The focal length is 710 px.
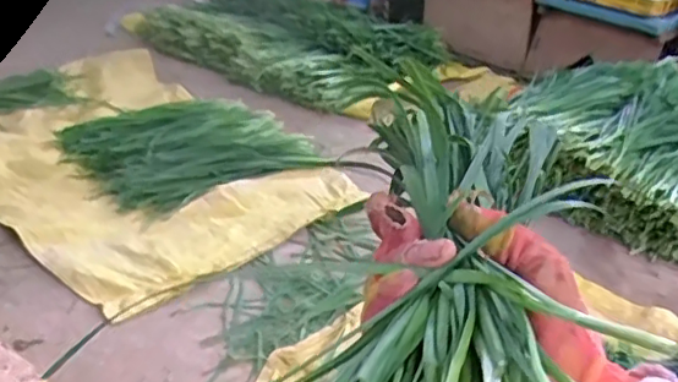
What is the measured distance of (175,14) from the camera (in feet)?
6.14

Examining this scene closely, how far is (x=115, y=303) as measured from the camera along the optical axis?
3.261 feet

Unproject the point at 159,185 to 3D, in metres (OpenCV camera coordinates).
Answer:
(-0.314, -0.010, 1.241)

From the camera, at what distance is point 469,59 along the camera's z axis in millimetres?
2041

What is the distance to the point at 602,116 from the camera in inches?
50.03

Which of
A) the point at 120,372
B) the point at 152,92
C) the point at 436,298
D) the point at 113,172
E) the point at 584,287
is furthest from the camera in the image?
the point at 152,92

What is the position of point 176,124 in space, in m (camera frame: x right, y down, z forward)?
(-0.321, -0.132, 1.406)

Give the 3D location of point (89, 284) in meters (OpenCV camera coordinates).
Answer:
(-0.360, 0.135, 1.026)

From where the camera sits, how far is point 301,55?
1.68 metres

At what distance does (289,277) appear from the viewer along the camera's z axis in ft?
3.53

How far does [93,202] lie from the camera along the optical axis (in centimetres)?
122.1

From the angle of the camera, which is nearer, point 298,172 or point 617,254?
point 617,254

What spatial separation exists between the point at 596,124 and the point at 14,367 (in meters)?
0.99

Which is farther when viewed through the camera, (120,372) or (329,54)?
(329,54)

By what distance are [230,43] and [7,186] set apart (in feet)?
2.26

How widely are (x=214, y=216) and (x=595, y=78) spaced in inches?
31.64

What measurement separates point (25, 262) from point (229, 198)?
34.5cm

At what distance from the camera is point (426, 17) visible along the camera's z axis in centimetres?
207.5

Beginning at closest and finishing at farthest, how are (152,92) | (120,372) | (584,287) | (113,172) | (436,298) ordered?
1. (436,298)
2. (120,372)
3. (584,287)
4. (113,172)
5. (152,92)

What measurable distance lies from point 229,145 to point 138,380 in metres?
0.55

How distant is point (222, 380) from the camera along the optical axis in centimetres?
89.1

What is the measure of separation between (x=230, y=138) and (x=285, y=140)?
0.349 feet
